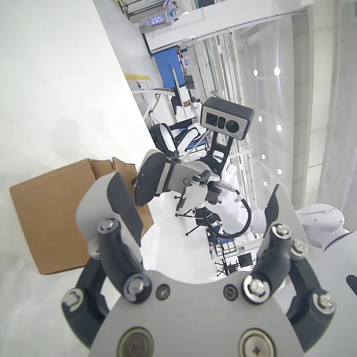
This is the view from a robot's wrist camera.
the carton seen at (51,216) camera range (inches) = 5.7
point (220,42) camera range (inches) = 194.6
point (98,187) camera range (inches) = 3.6
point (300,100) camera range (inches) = 152.4
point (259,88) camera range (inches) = 201.2
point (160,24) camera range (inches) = 162.1
